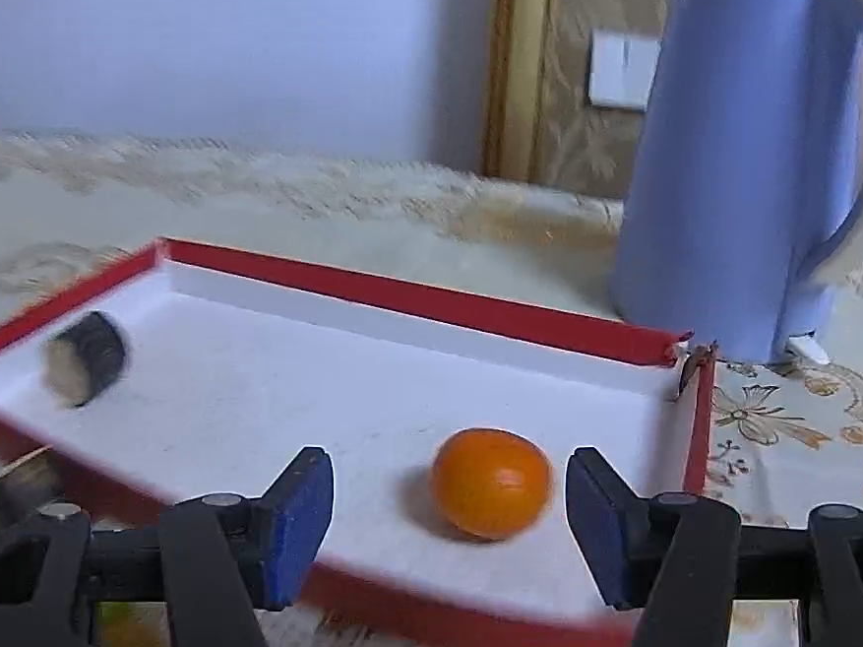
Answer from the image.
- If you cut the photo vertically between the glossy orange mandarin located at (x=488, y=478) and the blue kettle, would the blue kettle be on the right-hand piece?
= yes
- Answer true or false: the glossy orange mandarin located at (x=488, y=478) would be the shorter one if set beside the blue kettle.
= true
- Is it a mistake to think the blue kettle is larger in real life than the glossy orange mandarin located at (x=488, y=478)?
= no
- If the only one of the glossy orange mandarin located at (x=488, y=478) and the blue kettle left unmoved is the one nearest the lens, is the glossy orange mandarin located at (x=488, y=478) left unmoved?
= yes
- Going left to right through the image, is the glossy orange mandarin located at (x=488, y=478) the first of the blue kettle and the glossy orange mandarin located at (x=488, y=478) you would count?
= yes
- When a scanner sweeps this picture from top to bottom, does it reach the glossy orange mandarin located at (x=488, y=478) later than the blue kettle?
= yes
